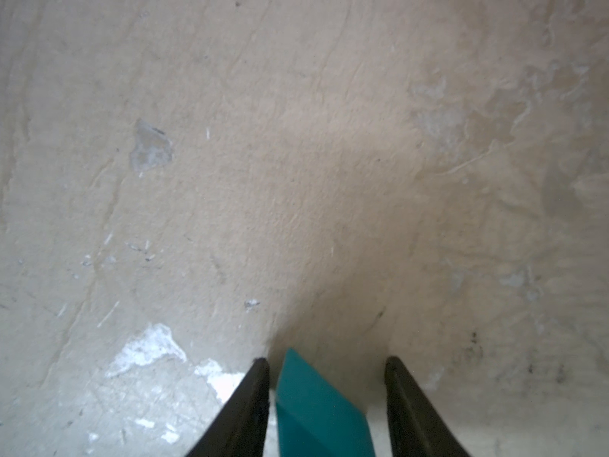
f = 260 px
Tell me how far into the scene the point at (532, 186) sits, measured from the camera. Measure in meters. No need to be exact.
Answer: About 0.09 m.
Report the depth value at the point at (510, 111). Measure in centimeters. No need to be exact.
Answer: About 9 cm.
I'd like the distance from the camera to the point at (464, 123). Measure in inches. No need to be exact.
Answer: About 4 in.
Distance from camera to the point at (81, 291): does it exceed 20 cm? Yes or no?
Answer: No.
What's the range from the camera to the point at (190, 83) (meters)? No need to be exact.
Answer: About 0.10 m.
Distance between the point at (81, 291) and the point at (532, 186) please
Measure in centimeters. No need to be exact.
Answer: About 18 cm.
